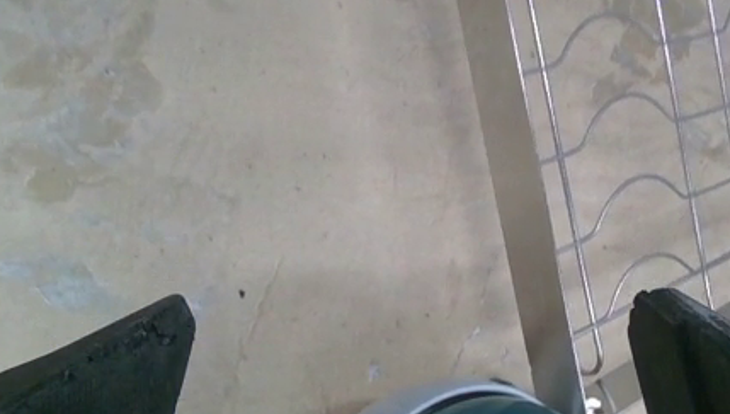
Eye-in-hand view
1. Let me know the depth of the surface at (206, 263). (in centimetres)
28.4
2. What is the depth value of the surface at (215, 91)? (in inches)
11.2
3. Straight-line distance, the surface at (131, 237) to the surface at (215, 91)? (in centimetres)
6.2
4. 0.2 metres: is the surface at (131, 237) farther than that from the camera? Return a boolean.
true
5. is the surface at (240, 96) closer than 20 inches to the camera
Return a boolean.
true
